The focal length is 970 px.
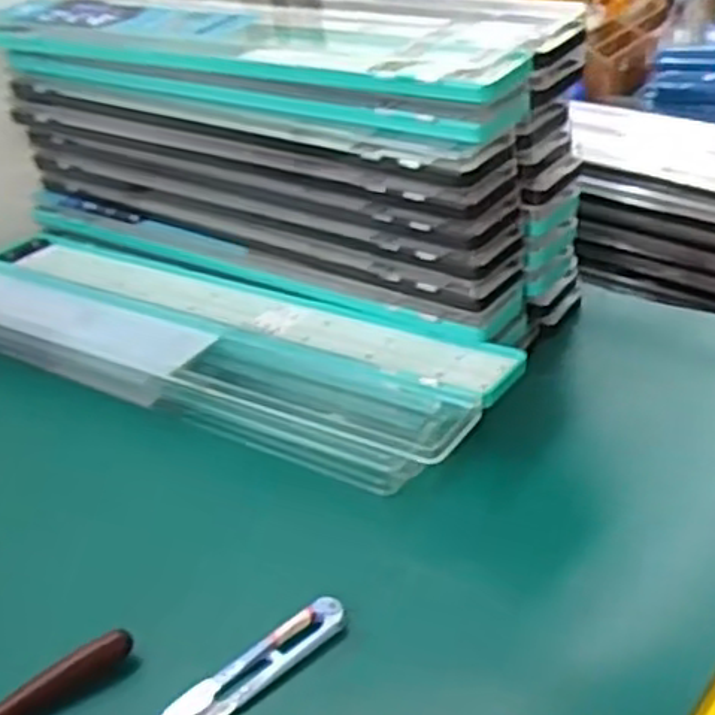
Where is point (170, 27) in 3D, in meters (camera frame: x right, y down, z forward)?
(-0.130, -0.229, 0.682)

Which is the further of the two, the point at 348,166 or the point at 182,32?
the point at 182,32

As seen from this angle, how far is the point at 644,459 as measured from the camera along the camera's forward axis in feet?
2.399

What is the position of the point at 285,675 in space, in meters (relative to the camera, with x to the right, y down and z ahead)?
(-0.034, 0.150, 0.451)

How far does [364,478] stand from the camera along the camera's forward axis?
556 mm

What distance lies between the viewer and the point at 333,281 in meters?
0.677

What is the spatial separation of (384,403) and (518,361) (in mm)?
84

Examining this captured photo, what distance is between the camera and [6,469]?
0.602 metres

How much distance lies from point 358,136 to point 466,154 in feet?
0.278

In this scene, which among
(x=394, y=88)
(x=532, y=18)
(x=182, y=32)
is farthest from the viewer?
(x=182, y=32)

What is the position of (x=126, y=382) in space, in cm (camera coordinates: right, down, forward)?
(-15.6, 1.7, 65.2)

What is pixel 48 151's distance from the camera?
2.653 ft

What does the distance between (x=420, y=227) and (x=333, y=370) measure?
4.09 inches

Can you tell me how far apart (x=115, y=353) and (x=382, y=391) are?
0.670 feet

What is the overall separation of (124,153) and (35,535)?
361mm

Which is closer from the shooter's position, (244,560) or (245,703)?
(245,703)

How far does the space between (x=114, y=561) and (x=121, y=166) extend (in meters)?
0.375

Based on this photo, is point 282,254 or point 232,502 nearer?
point 232,502

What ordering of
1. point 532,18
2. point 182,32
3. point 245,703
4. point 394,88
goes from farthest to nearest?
point 182,32 > point 532,18 > point 394,88 > point 245,703

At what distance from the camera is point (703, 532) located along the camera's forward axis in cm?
73.5

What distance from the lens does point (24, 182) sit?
93.9 cm

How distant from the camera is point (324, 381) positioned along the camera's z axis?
1.982 ft

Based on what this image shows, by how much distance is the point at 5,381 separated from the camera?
2.238 ft
